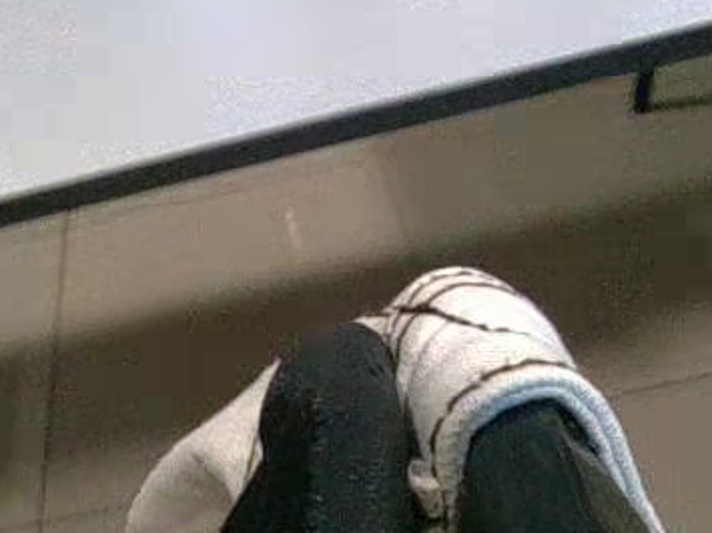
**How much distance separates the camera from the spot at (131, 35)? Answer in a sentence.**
The spot at (131, 35) sits about 416 mm away.

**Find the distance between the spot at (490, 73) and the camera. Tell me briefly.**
Maybe 351 mm.

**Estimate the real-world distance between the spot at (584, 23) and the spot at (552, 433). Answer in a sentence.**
That's roughly 328 mm.

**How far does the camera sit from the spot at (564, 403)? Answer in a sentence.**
Its depth is about 71 mm.

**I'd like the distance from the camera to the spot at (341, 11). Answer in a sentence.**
It's 398 mm away.

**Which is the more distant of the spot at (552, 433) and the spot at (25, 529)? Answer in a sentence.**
The more distant is the spot at (25, 529).

